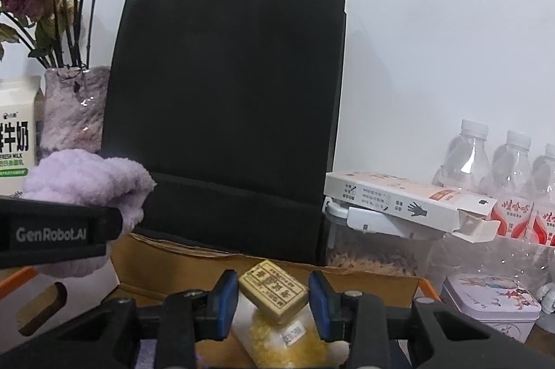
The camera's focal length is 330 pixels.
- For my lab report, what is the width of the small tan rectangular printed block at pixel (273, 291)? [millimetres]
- 30mm
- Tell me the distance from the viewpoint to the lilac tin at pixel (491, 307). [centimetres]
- 24.4cm
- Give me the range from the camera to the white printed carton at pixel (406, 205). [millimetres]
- 254mm
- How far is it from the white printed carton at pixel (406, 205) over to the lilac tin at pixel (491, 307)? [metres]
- 0.132m
